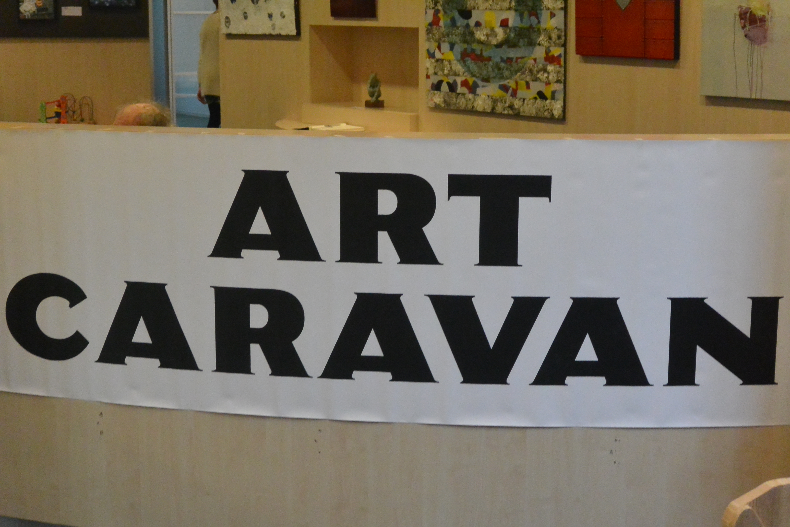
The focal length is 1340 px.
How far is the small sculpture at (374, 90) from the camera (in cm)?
730.0
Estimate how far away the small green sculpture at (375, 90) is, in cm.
730.0
